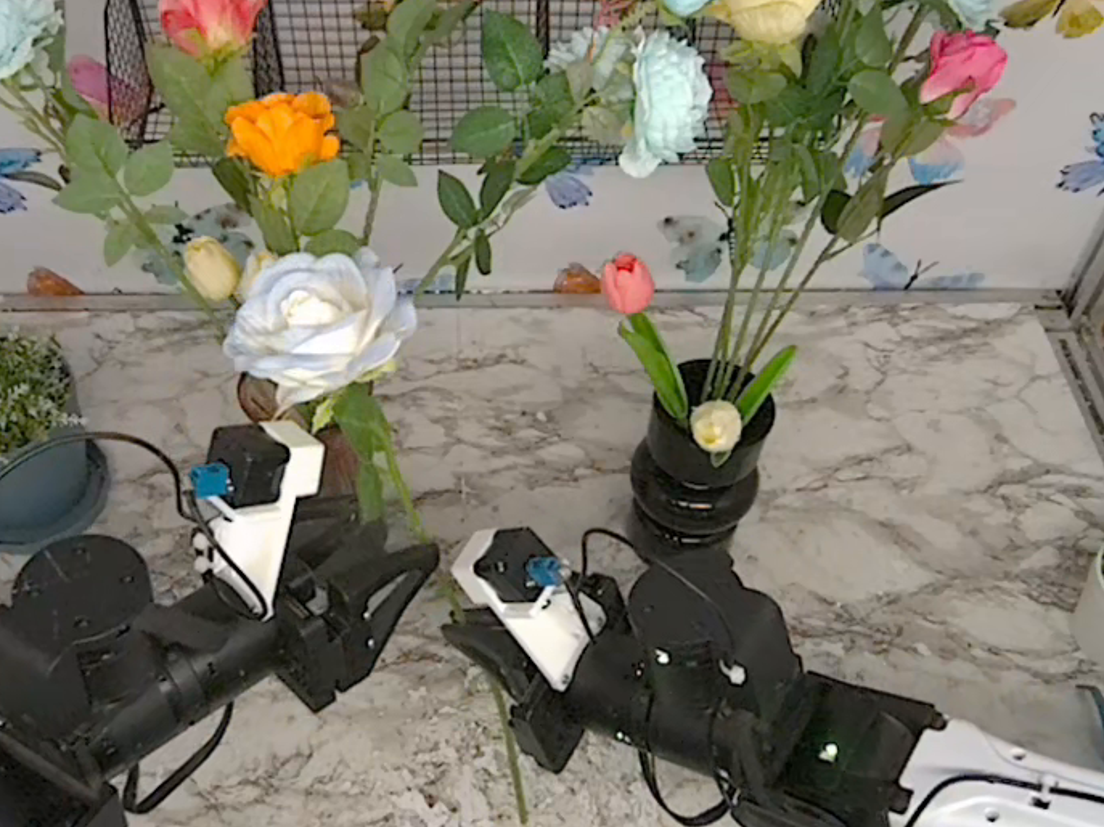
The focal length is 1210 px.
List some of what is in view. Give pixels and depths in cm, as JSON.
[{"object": "red tulip flower", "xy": [629, 285], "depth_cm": 82.3}, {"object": "yellow rose flower", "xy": [767, 2], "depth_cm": 78.5}, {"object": "blue plant pot", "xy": [20, 509], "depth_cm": 101.7}, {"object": "black ribbed vase", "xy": [669, 463], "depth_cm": 93.9}, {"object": "magenta rose flower", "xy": [963, 65], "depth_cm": 78.2}, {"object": "orange flower", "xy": [278, 134], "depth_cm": 81.4}]
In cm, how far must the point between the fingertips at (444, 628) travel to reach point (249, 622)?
18.3
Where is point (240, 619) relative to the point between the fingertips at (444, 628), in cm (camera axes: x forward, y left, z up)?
-15.4, 9.9, 3.2
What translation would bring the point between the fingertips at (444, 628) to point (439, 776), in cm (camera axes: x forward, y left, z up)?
17.1, 0.4, -14.2
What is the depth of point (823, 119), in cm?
86.1
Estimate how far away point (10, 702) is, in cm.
52.4
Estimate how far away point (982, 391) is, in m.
1.16
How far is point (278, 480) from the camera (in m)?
0.57
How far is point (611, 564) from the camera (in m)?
1.03
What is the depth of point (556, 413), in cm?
114.9
